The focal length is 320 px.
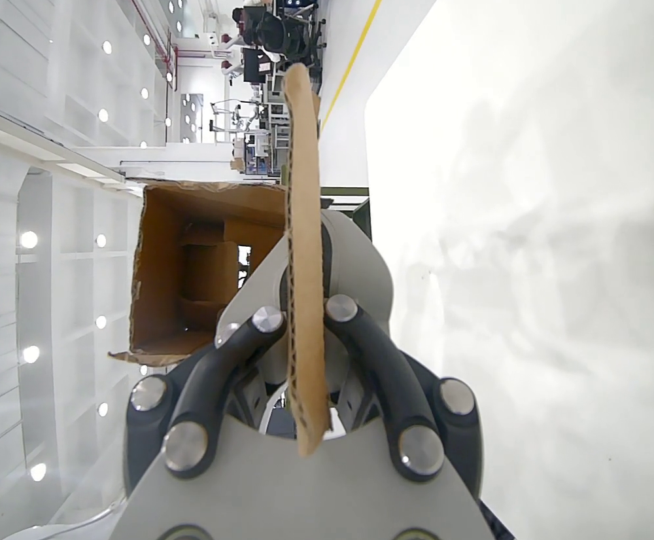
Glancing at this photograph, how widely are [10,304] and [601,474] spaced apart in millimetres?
5186

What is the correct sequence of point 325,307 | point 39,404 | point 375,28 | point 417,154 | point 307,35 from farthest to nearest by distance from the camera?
point 39,404 > point 307,35 > point 375,28 > point 417,154 > point 325,307

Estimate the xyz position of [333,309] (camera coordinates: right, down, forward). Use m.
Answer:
(0.001, 0.011, 0.087)

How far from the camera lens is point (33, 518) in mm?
3533

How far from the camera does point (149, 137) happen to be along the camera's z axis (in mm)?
5368

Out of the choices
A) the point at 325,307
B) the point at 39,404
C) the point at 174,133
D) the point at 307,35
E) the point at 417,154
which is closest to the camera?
the point at 325,307

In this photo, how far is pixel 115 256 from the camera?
514.5cm

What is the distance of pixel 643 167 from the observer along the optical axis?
173 mm

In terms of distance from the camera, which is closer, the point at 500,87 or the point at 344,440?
the point at 344,440

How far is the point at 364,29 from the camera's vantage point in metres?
2.21

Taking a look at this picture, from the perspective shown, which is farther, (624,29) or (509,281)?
(509,281)

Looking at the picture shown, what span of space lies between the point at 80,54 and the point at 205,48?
2322 millimetres

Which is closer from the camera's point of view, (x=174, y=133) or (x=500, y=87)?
(x=500, y=87)

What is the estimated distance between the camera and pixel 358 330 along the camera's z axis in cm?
8.3

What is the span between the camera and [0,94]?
2.70m

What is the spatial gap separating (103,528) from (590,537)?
0.51 m

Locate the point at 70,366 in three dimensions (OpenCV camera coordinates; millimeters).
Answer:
(-3627, 1377, 4259)

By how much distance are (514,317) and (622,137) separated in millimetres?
173

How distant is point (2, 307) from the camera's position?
3381 mm

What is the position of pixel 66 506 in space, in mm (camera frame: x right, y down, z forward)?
(-3474, 3183, 4014)

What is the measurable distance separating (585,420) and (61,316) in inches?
217.38

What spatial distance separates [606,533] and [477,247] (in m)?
0.25

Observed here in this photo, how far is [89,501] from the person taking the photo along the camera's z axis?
420.7cm
